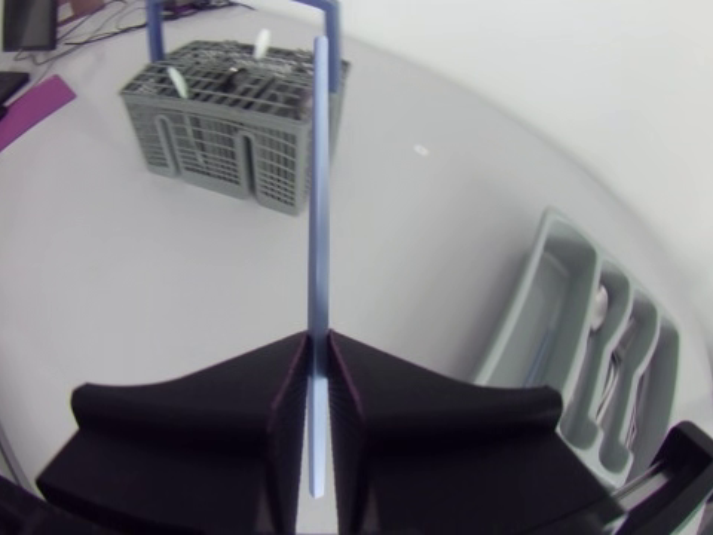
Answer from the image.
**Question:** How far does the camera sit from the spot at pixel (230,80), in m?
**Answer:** It's roughly 0.254m from the lens.

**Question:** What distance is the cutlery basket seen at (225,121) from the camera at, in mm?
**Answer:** Estimated at 261mm.

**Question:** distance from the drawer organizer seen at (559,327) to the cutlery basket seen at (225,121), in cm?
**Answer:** Roughly 39.7cm.

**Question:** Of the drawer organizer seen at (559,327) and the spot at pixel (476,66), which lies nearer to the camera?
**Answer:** I'd say the drawer organizer seen at (559,327).

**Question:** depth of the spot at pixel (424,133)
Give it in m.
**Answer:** Around 0.473m.

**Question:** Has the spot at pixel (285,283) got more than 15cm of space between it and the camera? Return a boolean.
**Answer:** True

